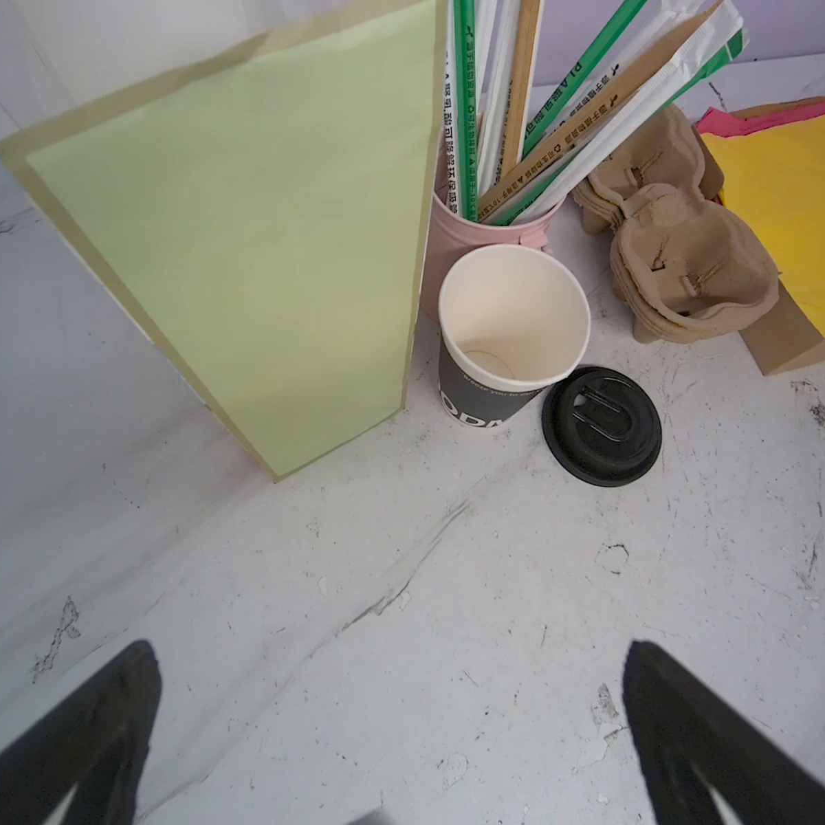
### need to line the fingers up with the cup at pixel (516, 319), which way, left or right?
right

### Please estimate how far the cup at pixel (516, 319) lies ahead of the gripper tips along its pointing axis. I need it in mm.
241 millimetres

